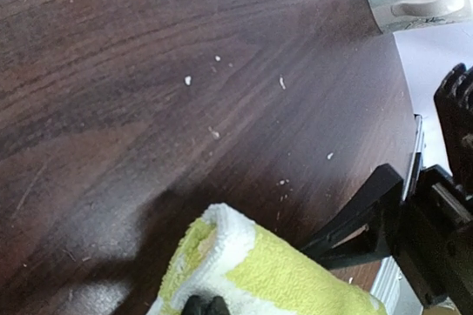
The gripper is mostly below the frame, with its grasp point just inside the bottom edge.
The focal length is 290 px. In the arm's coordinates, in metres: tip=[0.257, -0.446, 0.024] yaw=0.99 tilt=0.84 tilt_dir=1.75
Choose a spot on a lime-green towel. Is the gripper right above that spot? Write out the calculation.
Lime-green towel: at (292, 309)
Going straight down, the gripper lands at: (176, 295)
Offset right in the image: about 0.024 m
Offset up in the image: about -0.001 m
Image right, in the arm's axes = (cos(yaw), sin(yaw)) = (cos(0.99), sin(0.99)) = (0.549, 0.836)
Image up, in the arm's axes = (-sin(yaw), cos(yaw)) = (-0.836, 0.549)
Move = offset right * image right + offset up * image up = 0.024 * (0.549, 0.836) + (-0.001) * (-0.836, 0.549) = (0.014, 0.020) m
Target = tip + move = (0.257, -0.446) + (0.014, 0.020) = (0.271, -0.426) m
Distance to move = sqrt(0.014^2 + 0.020^2) = 0.024 m
Lined up (within 0.02 m)? 0.024 >= 0.02, so no
